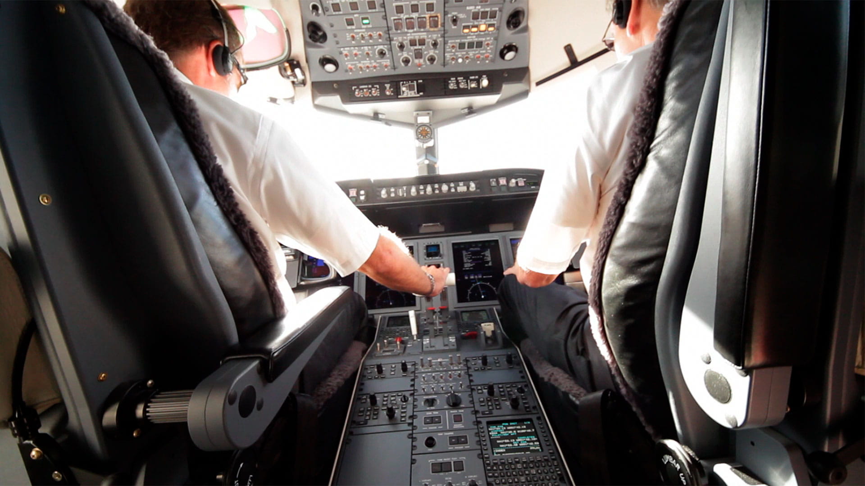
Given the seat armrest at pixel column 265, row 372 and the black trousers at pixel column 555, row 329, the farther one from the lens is the black trousers.
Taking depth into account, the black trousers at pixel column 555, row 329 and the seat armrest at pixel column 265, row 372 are 28 inches apart.
